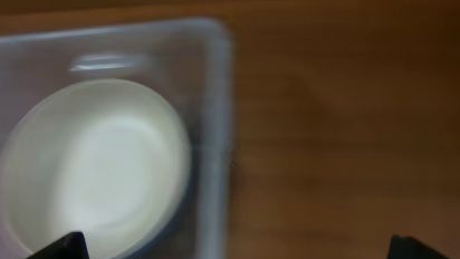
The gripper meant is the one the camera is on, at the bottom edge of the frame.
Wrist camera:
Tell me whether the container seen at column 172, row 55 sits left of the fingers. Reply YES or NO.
YES.

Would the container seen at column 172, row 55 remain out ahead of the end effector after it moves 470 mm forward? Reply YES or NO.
NO.

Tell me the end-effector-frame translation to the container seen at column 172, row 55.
Left: 82 mm, down: 30 mm, forward: 308 mm.

